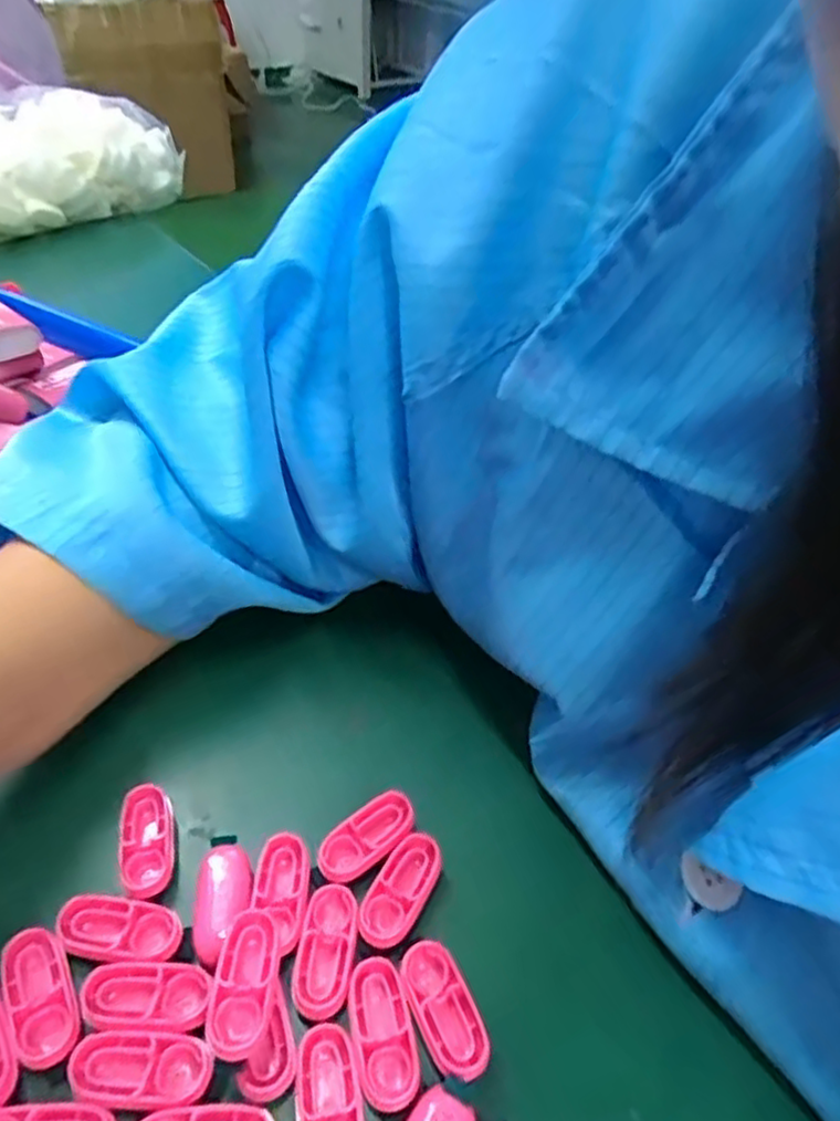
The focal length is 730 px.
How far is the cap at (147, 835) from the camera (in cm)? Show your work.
Endpoints: (146, 783), (145, 901)
True span ≈ 3.7 cm
Span in the image = sqrt((146 - 145)^2 + (901 - 783)^2) = 118 px
Depth = focal length * true span / span in the image = 730 * 3.7 / 118 = 22.9 cm
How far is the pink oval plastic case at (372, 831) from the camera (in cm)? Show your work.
Endpoints: (321, 874), (410, 802)
True span ≈ 3.7 cm
Span in the image = sqrt((410 - 321)^2 + (874 - 802)^2) = 114 px
Depth = focal length * true span / span in the image = 730 * 3.7 / 114 = 23.7 cm
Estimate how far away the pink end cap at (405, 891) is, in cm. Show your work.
Endpoints: (431, 836), (370, 946)
True span ≈ 3.8 cm
Span in the image = sqrt((431 - 370)^2 + (946 - 836)^2) = 126 px
Depth = focal length * true span / span in the image = 730 * 3.8 / 126 = 22.0 cm
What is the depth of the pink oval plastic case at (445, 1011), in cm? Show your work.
Endpoints: (415, 942), (474, 1081)
True span ≈ 4.1 cm
Span in the image = sqrt((474 - 415)^2 + (1081 - 942)^2) = 151 px
Depth = focal length * true span / span in the image = 730 * 4.1 / 151 = 19.8 cm
